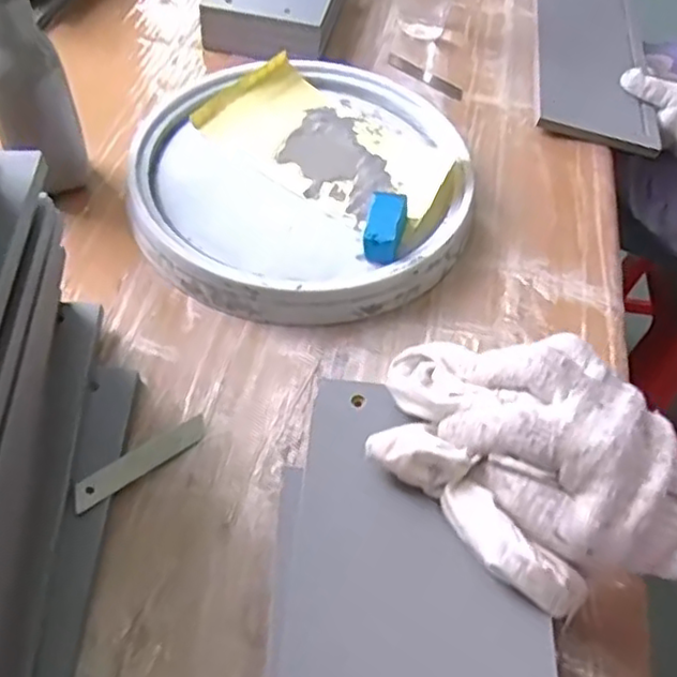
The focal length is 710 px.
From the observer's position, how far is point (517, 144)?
71.7 cm

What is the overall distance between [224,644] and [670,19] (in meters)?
1.253

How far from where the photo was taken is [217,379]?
0.522 m

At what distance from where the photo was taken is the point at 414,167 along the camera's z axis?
2.100 ft

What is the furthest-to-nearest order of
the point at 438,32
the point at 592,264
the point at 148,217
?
1. the point at 438,32
2. the point at 592,264
3. the point at 148,217

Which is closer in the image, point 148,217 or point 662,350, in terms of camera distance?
point 148,217

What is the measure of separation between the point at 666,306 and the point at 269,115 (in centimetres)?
73.7

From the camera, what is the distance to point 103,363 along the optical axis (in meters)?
0.523

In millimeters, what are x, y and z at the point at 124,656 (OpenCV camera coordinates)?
(-123, 182, 408)

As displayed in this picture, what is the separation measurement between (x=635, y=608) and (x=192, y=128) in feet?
1.717

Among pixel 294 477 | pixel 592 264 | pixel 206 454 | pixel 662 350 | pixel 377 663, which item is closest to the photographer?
pixel 377 663

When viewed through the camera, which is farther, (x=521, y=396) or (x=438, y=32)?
(x=438, y=32)

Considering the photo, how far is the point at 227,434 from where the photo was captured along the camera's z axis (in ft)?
1.634

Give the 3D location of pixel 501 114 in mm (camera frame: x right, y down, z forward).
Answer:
(172, -236, 746)

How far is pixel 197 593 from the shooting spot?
431 mm

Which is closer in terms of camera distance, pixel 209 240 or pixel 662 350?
pixel 209 240

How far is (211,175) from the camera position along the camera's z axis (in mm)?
625

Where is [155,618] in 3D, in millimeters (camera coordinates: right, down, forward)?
(-108, 166, 420)

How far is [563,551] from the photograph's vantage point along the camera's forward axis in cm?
35.1

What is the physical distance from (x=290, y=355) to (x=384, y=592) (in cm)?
21.1

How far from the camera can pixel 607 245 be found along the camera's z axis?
63.4cm

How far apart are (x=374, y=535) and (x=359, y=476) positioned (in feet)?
0.108

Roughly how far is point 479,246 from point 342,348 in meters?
0.164
